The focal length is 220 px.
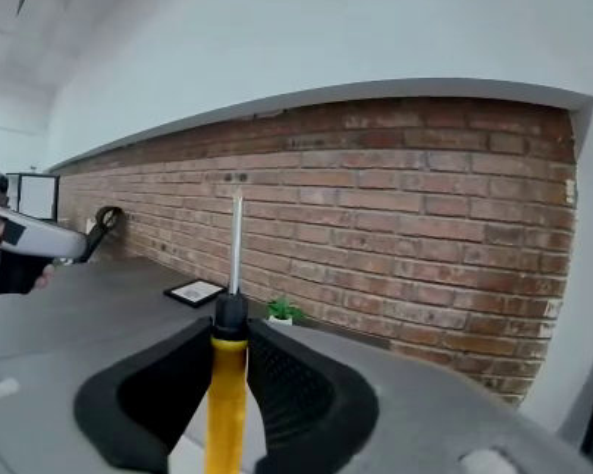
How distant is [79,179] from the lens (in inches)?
59.35

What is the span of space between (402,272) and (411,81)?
472mm

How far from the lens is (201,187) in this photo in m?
0.85

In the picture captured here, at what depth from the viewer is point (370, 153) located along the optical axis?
622 mm

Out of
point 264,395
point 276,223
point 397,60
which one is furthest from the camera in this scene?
point 276,223

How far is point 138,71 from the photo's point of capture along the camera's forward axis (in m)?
0.79

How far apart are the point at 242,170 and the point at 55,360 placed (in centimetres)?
77.6

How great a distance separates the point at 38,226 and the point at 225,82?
2.376ft

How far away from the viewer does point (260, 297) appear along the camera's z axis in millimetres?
778

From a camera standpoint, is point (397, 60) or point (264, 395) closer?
point (264, 395)

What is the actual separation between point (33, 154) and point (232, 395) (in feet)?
16.35

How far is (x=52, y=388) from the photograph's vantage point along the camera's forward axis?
0.626ft

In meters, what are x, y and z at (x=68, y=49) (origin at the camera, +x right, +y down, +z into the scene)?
(-2.677, -2.395, 1.216)

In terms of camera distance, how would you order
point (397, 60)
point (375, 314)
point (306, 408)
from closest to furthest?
point (306, 408), point (397, 60), point (375, 314)

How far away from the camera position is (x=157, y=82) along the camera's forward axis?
737 mm

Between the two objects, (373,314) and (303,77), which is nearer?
(303,77)

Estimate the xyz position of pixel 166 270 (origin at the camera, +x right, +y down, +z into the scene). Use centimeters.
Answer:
(-58.2, 16.9, 89.9)

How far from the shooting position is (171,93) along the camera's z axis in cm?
70.9

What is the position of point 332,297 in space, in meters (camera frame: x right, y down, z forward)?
(0.111, 0.180, 0.690)

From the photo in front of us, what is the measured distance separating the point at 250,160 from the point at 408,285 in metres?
0.64

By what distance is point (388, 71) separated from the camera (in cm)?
45.5

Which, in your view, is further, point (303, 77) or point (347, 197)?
point (347, 197)

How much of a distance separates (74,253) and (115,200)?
1.51 meters
